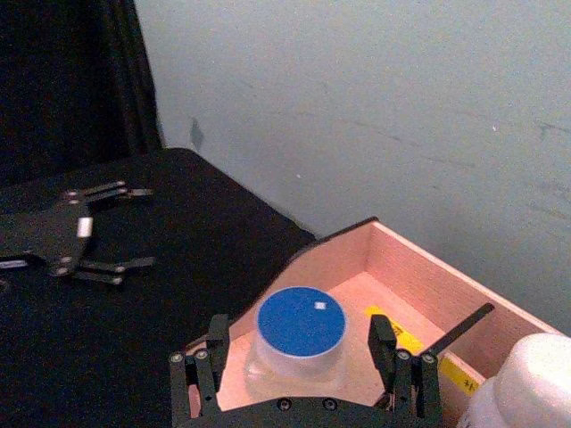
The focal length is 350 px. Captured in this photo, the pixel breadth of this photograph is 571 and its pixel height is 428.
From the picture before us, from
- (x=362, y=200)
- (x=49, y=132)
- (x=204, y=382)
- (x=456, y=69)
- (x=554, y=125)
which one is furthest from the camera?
(x=49, y=132)

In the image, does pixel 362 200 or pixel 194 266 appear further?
pixel 194 266

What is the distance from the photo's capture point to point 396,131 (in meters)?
0.35

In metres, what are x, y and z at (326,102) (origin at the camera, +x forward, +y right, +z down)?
(0.410, 0.051, -0.130)

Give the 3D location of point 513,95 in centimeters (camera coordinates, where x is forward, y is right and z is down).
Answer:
(25.3, 16.7, -8.6)

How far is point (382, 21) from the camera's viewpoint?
1.035ft

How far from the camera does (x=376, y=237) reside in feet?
0.97

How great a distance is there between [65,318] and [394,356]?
38.4cm

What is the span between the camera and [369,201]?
1.344ft

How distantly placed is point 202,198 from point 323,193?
0.790ft

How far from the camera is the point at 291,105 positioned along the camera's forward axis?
0.47m

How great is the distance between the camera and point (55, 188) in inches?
26.30

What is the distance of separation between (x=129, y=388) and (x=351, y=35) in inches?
15.67

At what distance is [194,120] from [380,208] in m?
0.50

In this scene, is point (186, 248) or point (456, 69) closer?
point (456, 69)

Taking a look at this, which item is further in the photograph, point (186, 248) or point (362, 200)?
point (186, 248)

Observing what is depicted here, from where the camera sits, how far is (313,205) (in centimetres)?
50.2

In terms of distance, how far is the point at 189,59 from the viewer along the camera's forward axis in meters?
0.66

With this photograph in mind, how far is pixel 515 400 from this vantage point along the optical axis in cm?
12.4

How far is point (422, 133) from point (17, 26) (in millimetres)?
802

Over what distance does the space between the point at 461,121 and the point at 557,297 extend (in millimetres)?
160

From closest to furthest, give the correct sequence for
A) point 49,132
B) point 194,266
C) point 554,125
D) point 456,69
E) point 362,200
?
1. point 554,125
2. point 456,69
3. point 362,200
4. point 194,266
5. point 49,132

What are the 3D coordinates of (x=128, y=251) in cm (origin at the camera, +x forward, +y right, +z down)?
(49.0, -21.7, 5.2)
